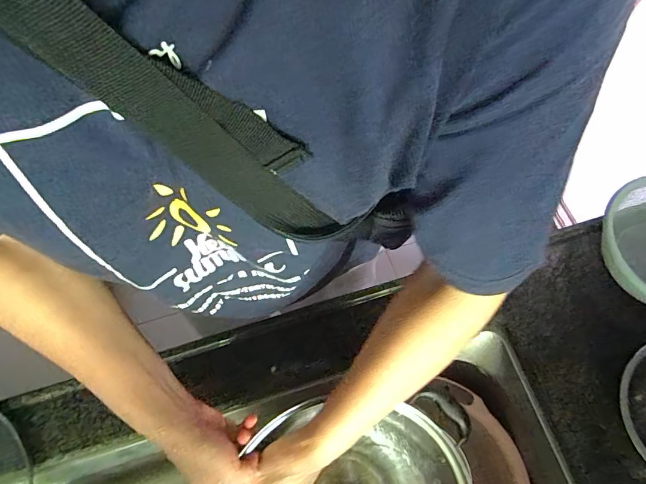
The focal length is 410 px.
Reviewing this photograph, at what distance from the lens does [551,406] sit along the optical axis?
1.677 feet

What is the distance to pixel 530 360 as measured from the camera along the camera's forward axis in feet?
1.781

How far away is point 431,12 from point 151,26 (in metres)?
0.106

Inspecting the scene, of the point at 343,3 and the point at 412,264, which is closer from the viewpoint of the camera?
the point at 343,3

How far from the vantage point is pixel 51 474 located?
0.523m

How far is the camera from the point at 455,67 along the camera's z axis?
15.7 cm

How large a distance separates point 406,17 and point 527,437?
23.49 inches

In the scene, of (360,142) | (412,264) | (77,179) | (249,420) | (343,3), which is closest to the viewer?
(343,3)

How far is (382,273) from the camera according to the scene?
28.03 inches

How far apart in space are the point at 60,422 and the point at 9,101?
1.636 ft

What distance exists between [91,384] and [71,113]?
0.256 m

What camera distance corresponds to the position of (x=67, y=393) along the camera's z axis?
0.551 m

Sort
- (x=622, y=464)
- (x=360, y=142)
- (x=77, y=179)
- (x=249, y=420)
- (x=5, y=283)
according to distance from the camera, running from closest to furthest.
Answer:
(x=360, y=142)
(x=77, y=179)
(x=5, y=283)
(x=249, y=420)
(x=622, y=464)

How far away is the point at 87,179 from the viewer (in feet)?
0.743

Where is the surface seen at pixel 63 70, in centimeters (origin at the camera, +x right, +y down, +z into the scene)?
(-10.0, -6.6, 17.5)

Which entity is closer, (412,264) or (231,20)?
(231,20)

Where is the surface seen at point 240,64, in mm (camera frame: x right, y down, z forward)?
(-32, -70, 174)

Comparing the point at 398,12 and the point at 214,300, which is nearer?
the point at 398,12

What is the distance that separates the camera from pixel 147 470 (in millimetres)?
680

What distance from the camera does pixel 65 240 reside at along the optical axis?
0.248 meters

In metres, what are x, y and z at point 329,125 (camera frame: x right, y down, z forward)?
(0.004, -0.053, 0.194)

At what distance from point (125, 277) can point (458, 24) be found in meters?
0.262

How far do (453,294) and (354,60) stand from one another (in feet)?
0.655
